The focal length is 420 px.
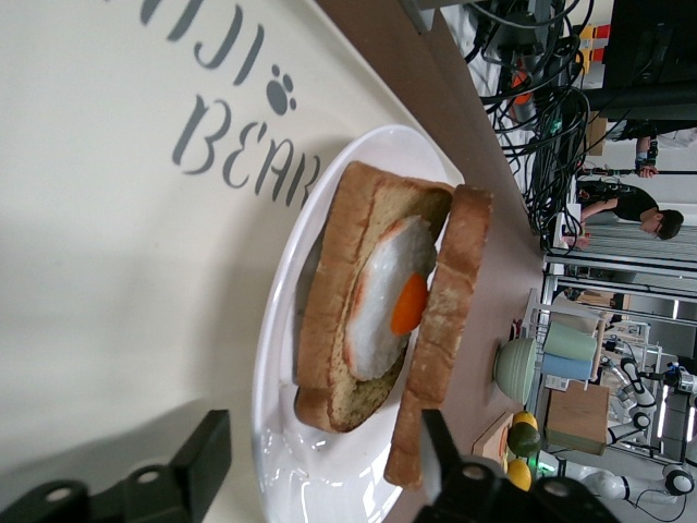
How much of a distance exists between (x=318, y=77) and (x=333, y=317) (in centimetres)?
11.3

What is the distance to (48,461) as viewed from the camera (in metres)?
0.114

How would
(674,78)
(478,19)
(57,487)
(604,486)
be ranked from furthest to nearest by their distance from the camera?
(604,486), (674,78), (478,19), (57,487)

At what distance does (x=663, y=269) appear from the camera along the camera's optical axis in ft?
3.813

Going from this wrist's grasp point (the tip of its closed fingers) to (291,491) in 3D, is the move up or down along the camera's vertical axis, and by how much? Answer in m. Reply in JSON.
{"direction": "down", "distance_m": 0.040}

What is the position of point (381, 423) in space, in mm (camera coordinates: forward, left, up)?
(268, -19, -100)

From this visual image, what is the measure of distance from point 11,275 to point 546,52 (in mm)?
570

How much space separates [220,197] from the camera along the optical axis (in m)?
0.156

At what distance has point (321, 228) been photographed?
18.1 centimetres

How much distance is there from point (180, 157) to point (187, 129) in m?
0.010

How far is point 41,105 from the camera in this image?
103 mm

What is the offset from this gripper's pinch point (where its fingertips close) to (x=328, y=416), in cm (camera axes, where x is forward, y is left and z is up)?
(3.8, 0.1, -1.0)

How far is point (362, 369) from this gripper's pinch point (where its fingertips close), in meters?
0.051

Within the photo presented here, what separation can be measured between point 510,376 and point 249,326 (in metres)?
0.644

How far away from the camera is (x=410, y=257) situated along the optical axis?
20.8 cm

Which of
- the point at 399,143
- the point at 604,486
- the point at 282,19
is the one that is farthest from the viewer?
the point at 604,486

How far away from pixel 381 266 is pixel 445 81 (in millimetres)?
231

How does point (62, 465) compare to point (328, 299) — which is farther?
point (328, 299)

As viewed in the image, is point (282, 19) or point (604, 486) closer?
point (282, 19)

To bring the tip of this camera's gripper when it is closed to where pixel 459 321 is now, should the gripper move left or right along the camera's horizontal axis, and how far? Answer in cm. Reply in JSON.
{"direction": "right", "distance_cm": 5.6}

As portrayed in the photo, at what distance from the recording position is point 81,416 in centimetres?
12.0

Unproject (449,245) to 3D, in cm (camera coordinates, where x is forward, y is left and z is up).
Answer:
(18.3, -4.2, 0.9)

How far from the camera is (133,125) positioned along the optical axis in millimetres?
124

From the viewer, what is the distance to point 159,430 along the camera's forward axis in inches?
5.69

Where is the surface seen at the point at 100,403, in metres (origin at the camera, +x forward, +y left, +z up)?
(0.125, 0.075, -0.041)

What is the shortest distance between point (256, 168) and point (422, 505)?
0.408 metres
